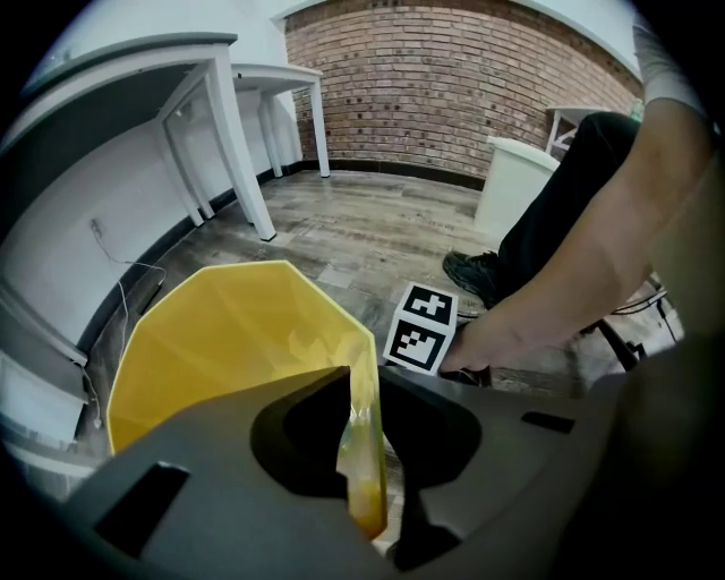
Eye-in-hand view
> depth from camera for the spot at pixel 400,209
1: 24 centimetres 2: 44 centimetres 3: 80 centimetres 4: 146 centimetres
3
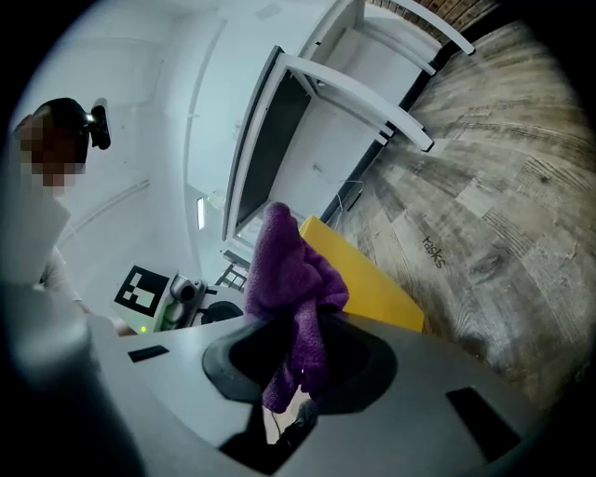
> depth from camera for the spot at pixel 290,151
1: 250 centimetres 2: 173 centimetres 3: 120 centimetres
3
